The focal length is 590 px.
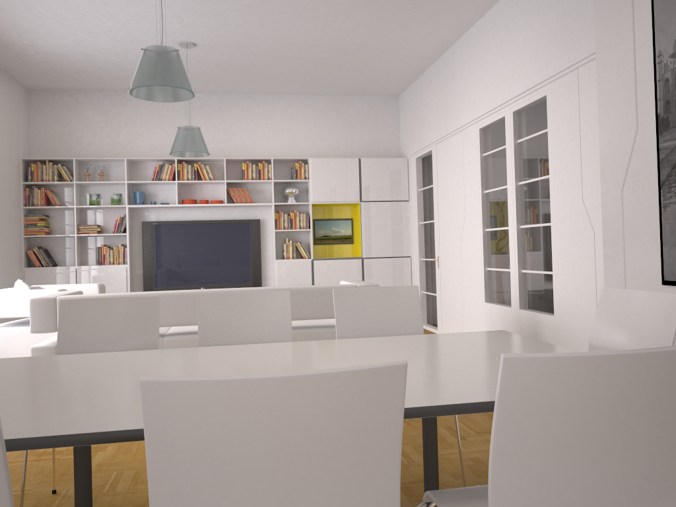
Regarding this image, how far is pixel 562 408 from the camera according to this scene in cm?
114

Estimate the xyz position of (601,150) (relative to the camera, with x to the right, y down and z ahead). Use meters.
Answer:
(1.76, -0.61, 3.90)

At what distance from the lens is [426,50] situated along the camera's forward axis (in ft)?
23.1

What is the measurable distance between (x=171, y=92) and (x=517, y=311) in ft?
11.8

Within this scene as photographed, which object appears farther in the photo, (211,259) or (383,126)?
(383,126)

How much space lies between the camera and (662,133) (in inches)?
131

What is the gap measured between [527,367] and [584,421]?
0.18 meters

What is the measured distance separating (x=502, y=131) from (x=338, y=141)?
3.59 metres

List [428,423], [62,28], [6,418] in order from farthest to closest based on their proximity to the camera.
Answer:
[62,28] > [428,423] > [6,418]

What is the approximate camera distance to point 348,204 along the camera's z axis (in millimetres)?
8857

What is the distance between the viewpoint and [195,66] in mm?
7381

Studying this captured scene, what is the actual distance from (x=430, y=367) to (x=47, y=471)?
2.30m

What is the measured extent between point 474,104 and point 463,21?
2.85ft

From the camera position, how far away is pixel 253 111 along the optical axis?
28.6 feet

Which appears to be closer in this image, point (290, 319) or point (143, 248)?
point (290, 319)

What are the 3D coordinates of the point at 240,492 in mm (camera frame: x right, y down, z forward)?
(-176, 456, 1061)

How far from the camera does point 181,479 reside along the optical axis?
105cm

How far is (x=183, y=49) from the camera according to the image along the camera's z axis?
6749mm

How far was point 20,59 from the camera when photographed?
6945 mm

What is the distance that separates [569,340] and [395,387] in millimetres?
3984

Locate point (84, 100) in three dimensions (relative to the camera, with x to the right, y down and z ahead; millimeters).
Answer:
(-3606, -1997, 8315)

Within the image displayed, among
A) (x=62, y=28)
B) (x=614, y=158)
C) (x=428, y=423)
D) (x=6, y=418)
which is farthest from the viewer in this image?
(x=62, y=28)

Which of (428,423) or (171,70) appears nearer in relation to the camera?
(428,423)
